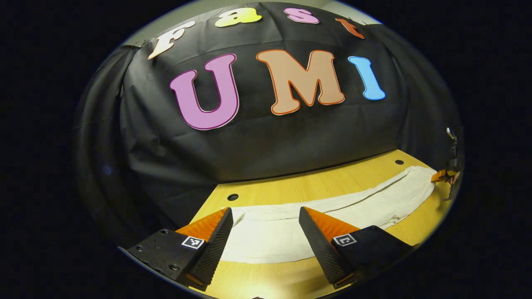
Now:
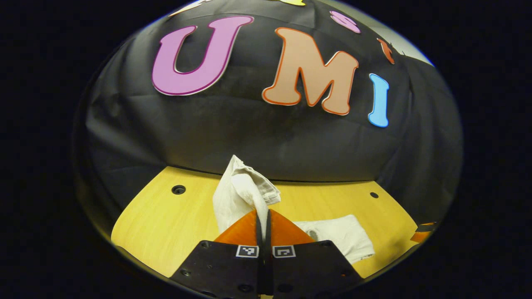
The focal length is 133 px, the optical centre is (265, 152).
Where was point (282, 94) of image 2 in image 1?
[285, 105]
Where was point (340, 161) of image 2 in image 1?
[356, 141]
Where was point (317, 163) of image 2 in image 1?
[337, 148]
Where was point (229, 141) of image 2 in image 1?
[262, 150]
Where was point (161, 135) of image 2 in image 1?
[208, 159]
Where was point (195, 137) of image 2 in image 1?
[236, 154]
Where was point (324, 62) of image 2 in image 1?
[304, 67]
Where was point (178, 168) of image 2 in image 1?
[228, 182]
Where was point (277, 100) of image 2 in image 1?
[284, 111]
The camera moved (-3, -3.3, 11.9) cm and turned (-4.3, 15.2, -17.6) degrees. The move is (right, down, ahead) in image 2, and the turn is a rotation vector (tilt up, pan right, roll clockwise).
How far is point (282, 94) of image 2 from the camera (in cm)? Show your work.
Match in image 1: (285, 105)
Lens distortion: too large to triangulate
Depth ~ 32.4 cm
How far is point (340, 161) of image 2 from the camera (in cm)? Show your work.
Match in image 1: (356, 141)
Lens distortion: too large to triangulate
Depth ~ 49.5 cm
